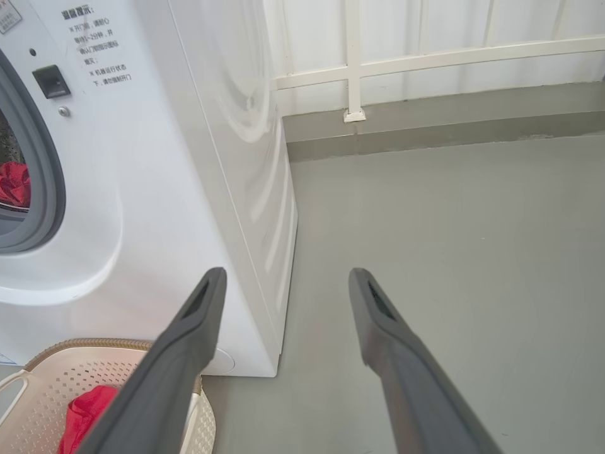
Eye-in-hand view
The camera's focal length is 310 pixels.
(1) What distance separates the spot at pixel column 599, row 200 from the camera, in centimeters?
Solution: The estimated depth of the spot at pixel column 599, row 200 from the camera is 69.3cm.
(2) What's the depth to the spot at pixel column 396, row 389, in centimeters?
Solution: The estimated depth of the spot at pixel column 396, row 389 from the camera is 6.9cm.
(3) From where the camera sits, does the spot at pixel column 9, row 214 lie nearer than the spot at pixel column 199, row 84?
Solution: no
